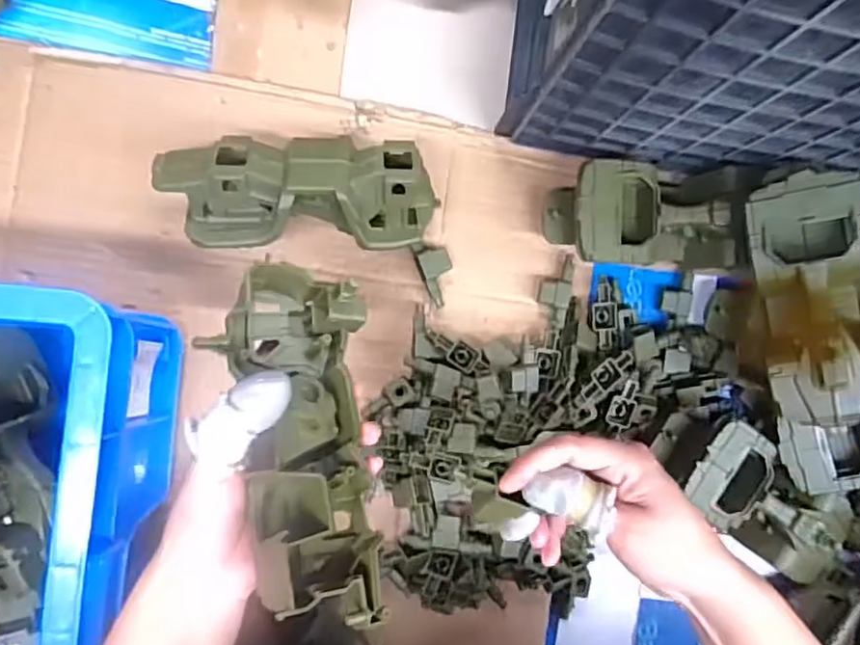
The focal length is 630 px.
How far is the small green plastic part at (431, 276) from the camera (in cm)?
50.7
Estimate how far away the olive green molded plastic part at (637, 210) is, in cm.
50.3
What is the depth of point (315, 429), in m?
0.295
